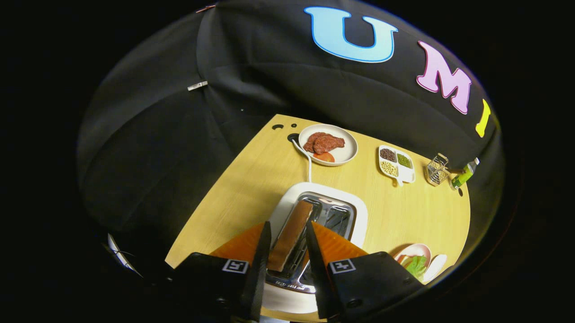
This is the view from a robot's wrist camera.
Is it point (341, 128) or point (320, 150) that's closer to the camera? Of point (341, 128) and point (320, 150), the shallower in depth is point (320, 150).
Work out how far point (245, 106) is from point (335, 245). The segment joining point (245, 106) and point (335, 245) has a length of 78.9 centimetres.
Compute the depth of the white plate at (348, 154) in camera coordinates. Looking through the camera, the white plate at (348, 154) is about 47.0 centimetres away.
When you look at this picture and think about how far things are from the camera, which would you say is nearer, point (384, 199) or point (179, 198)? Comparing point (384, 199) and point (179, 198), the smaller distance from the camera belongs to point (384, 199).
dist point (176, 103) to the white plate at (348, 154)? In the real scene, point (176, 103) and the white plate at (348, 154) are separated by 78.8 centimetres, point to point.
Which has the lower depth value, the white toaster at (357, 215) or point (245, 106)? Of the white toaster at (357, 215) and point (245, 106), the camera is closer to the white toaster at (357, 215).
Find the real distance, not the image one, between point (320, 150) and the white toaster at (357, 215). The distance from point (320, 150) to the white toaster at (357, 215) is 32.1 centimetres.
From where this photo was taken, how far away is point (176, 103)? Point (176, 103) lies at roughly 46.3 centimetres from the camera.
